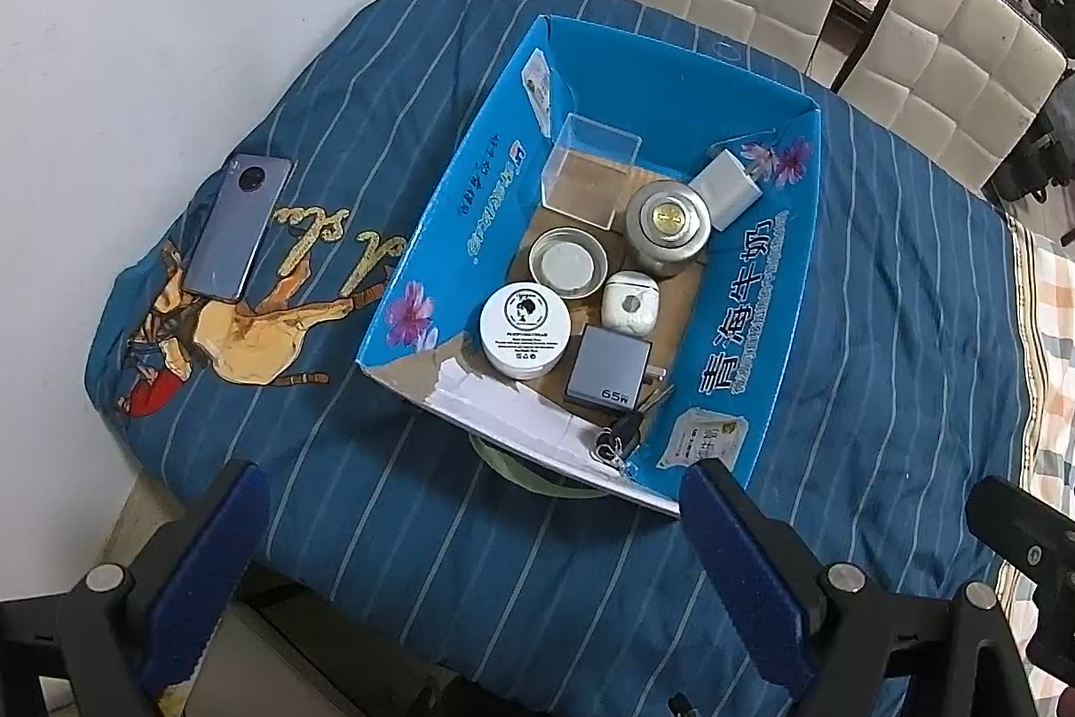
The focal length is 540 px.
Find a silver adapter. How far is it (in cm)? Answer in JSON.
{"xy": [608, 368], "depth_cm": 38.8}
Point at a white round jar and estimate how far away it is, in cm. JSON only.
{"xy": [525, 330], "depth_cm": 39.7}
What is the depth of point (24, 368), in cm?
37.7
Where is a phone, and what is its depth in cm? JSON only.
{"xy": [239, 225], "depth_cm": 49.5}
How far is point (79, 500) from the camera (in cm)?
48.4
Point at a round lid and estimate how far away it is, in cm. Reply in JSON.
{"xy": [567, 260], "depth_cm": 43.5}
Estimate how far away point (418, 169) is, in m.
0.497
